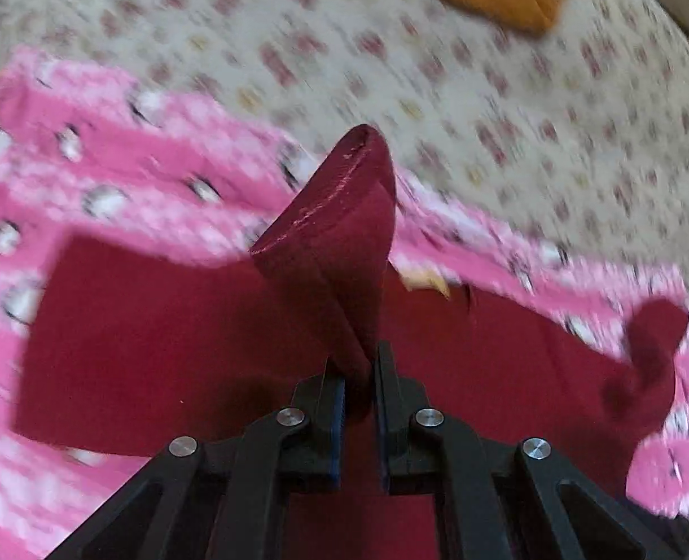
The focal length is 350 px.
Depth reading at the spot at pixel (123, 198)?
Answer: about 29.7 cm
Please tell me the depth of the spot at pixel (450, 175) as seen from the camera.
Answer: about 34.9 cm
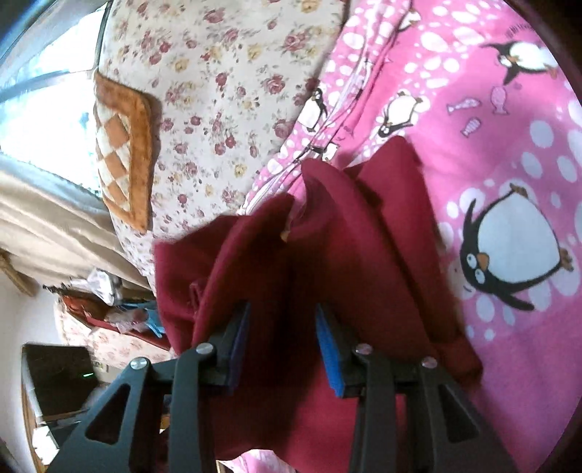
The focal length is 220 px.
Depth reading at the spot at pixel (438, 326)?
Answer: about 7.6 cm
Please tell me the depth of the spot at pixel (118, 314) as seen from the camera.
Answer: about 103.8 cm
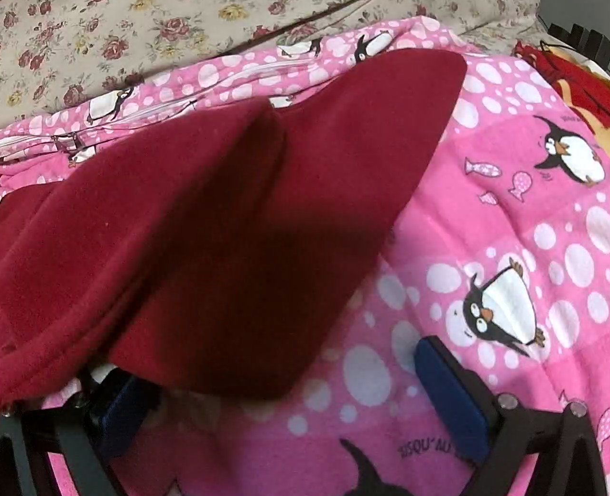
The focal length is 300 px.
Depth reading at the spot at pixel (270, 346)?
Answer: about 8.9 cm
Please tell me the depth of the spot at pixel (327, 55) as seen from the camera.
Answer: about 21.5 cm
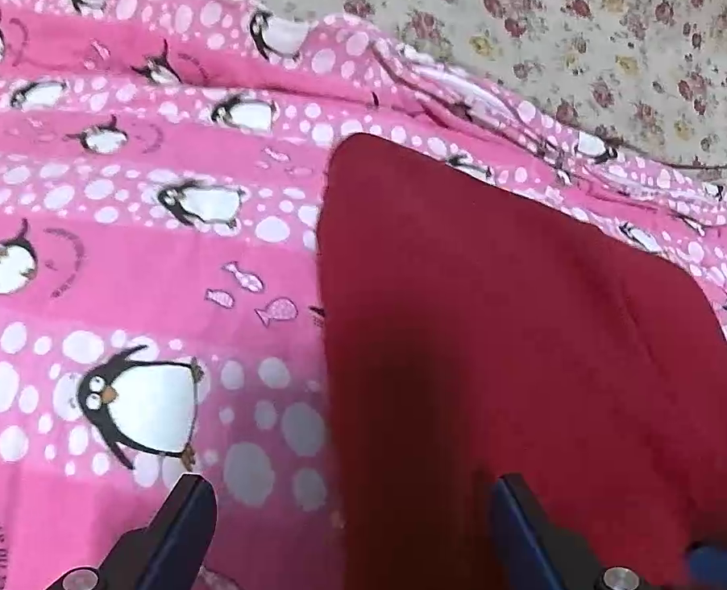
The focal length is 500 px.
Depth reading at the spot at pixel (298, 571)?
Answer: about 15.1 cm
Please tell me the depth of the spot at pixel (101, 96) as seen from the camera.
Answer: about 35.1 cm
